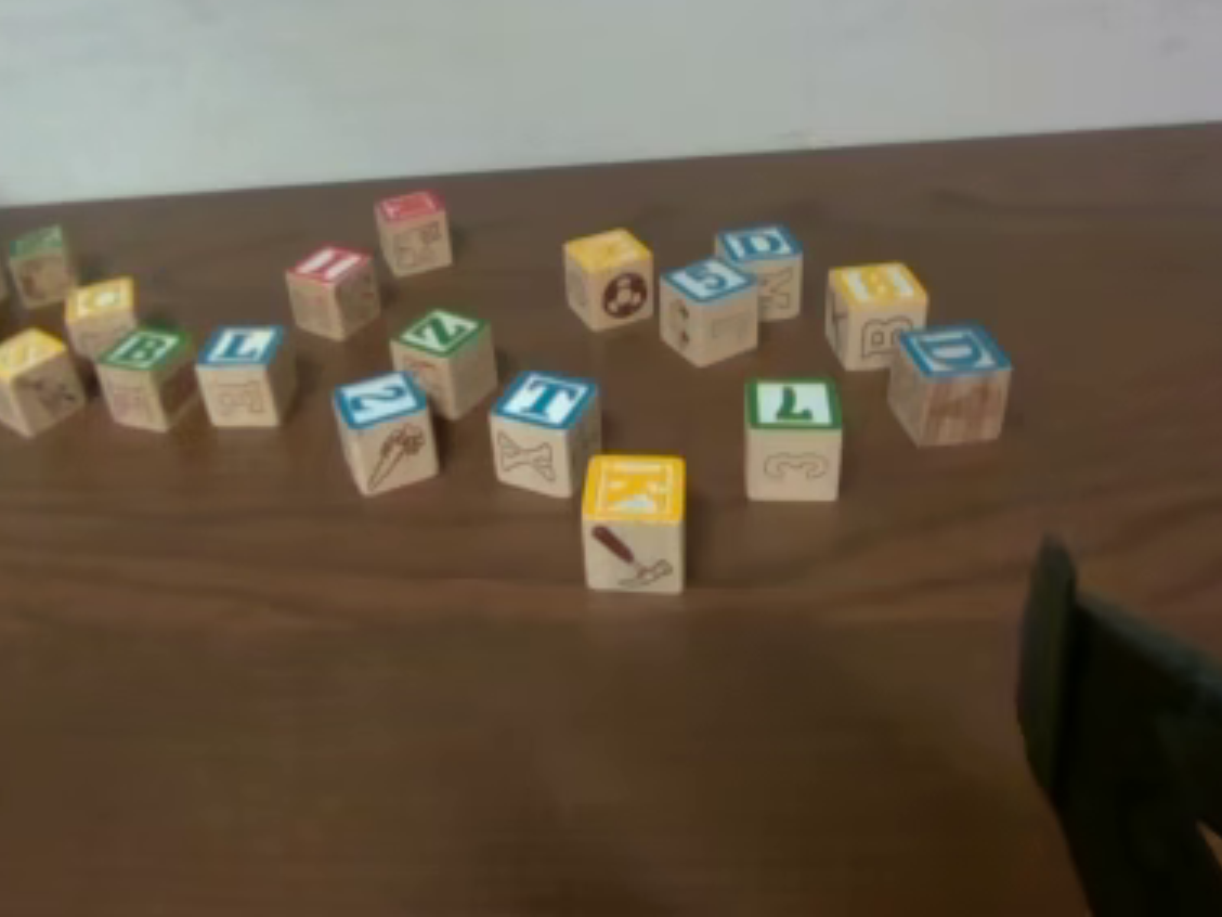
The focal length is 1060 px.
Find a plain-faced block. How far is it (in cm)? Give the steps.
Position in the image: (950, 369)
Endpoints: (949, 326), (949, 443)
Apparent size = 443 - 326 = 117 px
True size ≈ 4.1 cm
Distance = focal length · true size / apparent size = 1060 · 4.1 / 117 = 37.1 cm
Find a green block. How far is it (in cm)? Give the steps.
Position in the image: (784, 401)
Endpoints: (749, 403), (840, 403)
Apparent size = 840 - 749 = 91 px
True size ≈ 2.9 cm
Distance = focal length · true size / apparent size = 1060 · 2.9 / 91 = 33.8 cm
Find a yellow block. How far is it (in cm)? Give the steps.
Position in the image: (632, 482)
Endpoints: (586, 489), (684, 489)
Apparent size = 684 - 586 = 98 px
True size ≈ 2.9 cm
Distance = focal length · true size / apparent size = 1060 · 2.9 / 98 = 31.4 cm
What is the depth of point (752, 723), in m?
0.282
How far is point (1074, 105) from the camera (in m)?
0.568
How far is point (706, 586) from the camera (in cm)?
32.6
